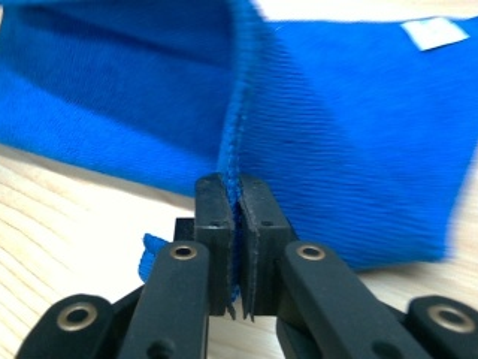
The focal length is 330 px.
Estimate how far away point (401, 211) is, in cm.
11.0
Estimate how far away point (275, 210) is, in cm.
8.3
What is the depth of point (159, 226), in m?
0.147
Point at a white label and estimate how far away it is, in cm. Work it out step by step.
Pixel: (433, 33)
Edges: (410, 36), (460, 29)
Apparent span = √((460 - 410)² + (36 - 29)²) = 50 px
True span ≈ 2.9 cm
Distance from the camera = focal length · true span / apparent span = 330 · 2.9 / 50 = 19.1 cm
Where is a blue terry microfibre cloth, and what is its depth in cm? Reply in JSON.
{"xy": [160, 91], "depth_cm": 16.3}
